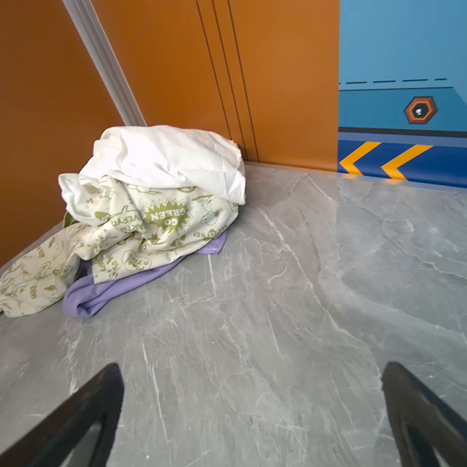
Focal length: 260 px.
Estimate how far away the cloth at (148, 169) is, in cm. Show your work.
Real size ≈ 29.4 cm
Opposite edges: (59, 182), (241, 156)
Size in the image = sqrt((241 - 59)^2 + (182 - 156)^2) = 184 px
Distance = focal length * real size / size in the image = 260 * 29.4 / 184 = 41.5 cm
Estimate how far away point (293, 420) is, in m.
0.266
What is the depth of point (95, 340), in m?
0.382
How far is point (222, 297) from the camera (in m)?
0.387
